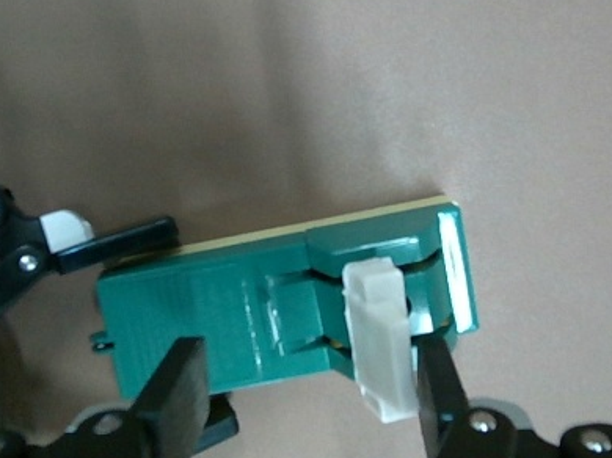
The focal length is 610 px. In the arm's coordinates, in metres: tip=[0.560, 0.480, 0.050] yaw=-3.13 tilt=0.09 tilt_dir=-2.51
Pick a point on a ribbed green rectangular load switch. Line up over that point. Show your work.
Ribbed green rectangular load switch: pixel (259, 295)
Going straight down, the gripper lands at: (304, 337)
Error right in the image ≈ -0.015 m
Error up in the image ≈ 0.014 m
Image right, in the arm's axes = (cos(yaw), sin(yaw)) = (cos(-3.13), sin(-3.13)) = (-1.000, -0.012)
Image up, in the arm's axes = (-sin(yaw), cos(yaw)) = (0.012, -1.000)
Move = error right × image right + error up × image up = -0.015 × (-1.000, -0.012) + 0.014 × (0.012, -1.000) = (0.015, -0.014) m
Target = tip + move = (0.560, 0.480) + (0.015, -0.014) = (0.575, 0.466) m
Distance to move = √(0.015² + (-0.014)²) = 0.021 m
Lined up already (within 0.02 m)? 0.021 ≥ 0.02, so no
